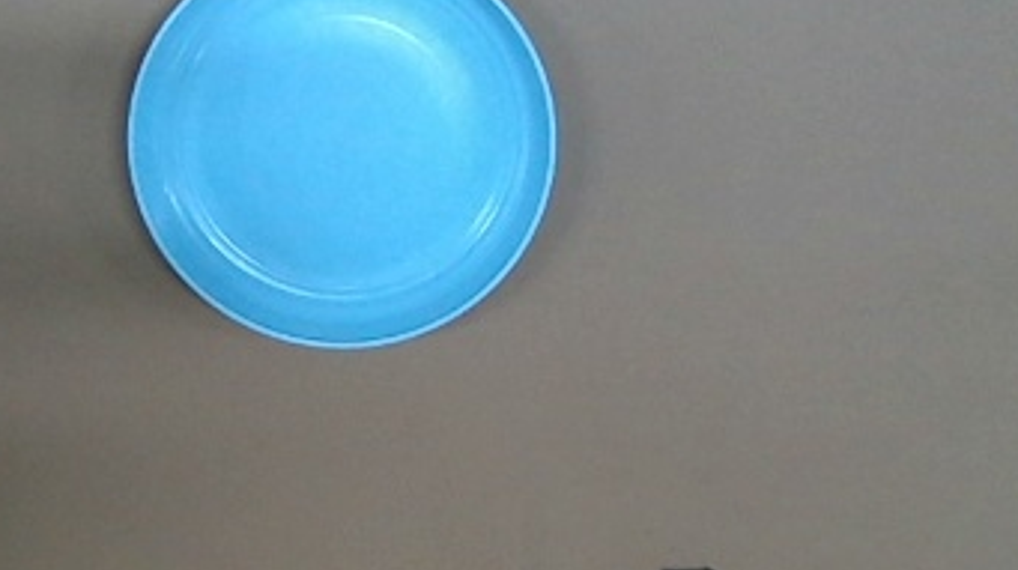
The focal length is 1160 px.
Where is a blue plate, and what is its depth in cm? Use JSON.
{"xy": [347, 138], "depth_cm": 55.1}
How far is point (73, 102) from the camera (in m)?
0.55
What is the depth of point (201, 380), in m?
0.58
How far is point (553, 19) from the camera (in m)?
0.55
